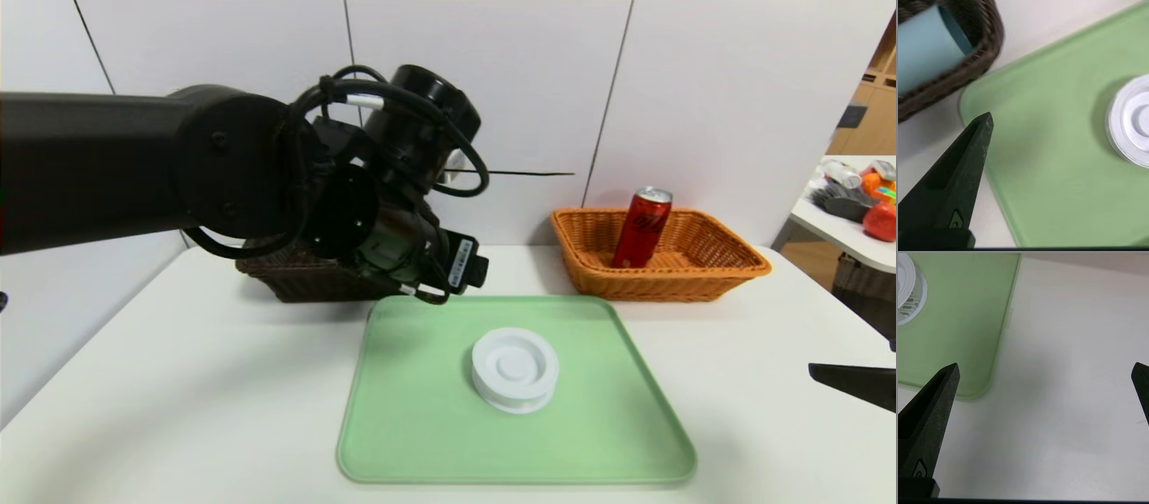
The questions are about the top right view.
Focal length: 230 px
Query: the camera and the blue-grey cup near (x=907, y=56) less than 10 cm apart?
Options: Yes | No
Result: No
